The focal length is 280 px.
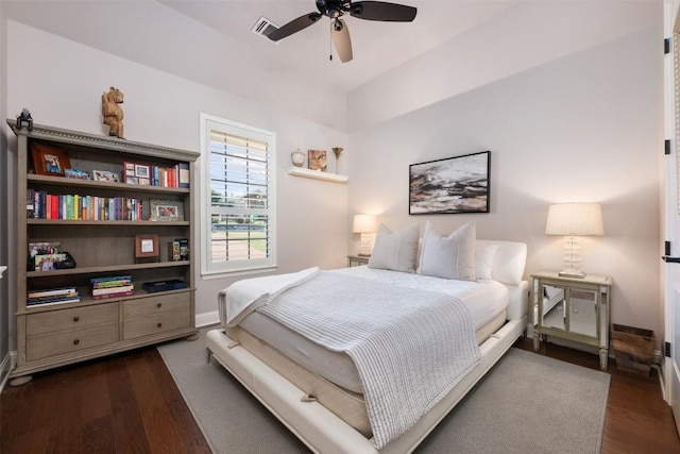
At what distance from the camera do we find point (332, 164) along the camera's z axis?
4.53 m

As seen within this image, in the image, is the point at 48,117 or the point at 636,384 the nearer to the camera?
the point at 636,384

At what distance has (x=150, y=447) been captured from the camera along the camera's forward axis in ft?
4.65

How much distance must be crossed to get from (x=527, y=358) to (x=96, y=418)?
10.0 feet

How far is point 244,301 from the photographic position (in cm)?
190

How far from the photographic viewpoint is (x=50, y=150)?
2234 millimetres

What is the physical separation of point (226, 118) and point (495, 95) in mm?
3042

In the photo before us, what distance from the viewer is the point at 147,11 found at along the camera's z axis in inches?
108

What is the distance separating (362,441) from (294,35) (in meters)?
3.72

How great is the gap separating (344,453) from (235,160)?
3.15 m

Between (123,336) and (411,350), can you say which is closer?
(411,350)

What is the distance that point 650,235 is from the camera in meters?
2.20

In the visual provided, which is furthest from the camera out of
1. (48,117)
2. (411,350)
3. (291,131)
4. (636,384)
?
(291,131)

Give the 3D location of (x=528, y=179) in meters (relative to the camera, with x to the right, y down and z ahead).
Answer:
(1.89, -0.48, 2.81)

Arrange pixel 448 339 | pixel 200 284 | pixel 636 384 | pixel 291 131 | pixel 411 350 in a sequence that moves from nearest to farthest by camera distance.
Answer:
pixel 411 350 < pixel 448 339 < pixel 636 384 < pixel 200 284 < pixel 291 131

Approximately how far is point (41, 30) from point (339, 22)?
247 centimetres

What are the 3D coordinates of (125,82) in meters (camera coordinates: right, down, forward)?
(-2.06, -1.39, 2.70)

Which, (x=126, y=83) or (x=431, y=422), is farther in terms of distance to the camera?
(x=126, y=83)

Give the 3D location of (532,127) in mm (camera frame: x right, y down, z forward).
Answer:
(1911, -989, 2781)

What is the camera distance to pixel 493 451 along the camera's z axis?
1.37 meters

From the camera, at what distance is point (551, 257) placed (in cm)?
267

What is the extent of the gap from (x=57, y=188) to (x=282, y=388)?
2.53 meters

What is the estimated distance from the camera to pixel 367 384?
3.59 ft
